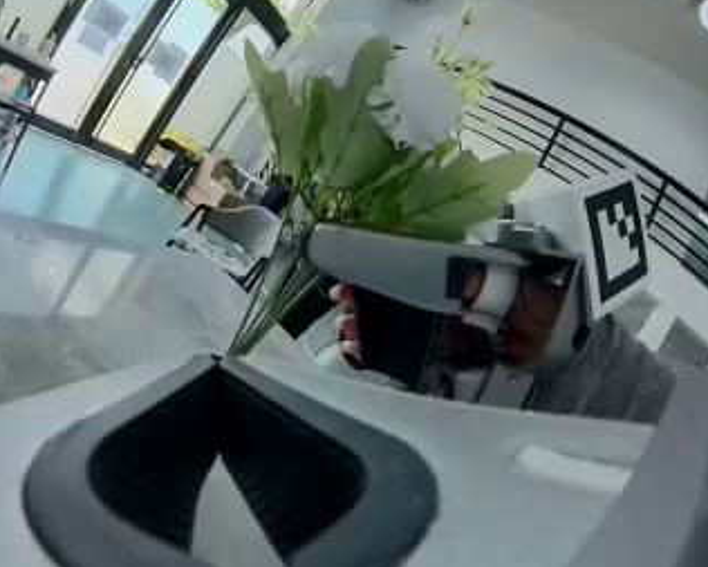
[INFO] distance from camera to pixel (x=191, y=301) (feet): 1.9
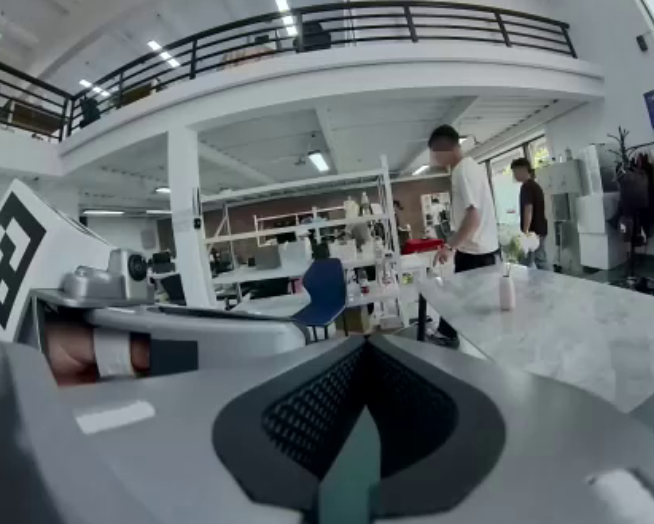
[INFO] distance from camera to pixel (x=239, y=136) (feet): 10.8
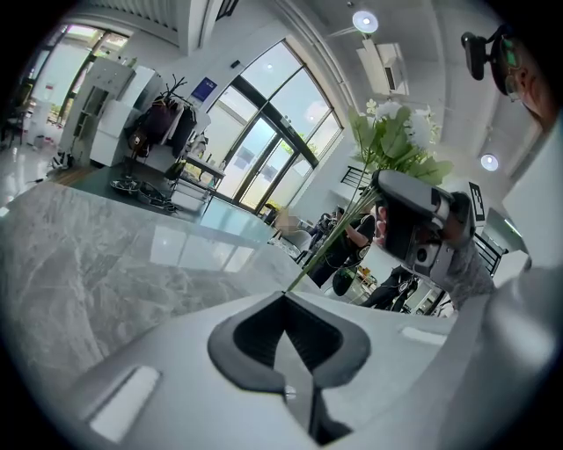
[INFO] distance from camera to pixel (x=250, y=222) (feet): 10.7
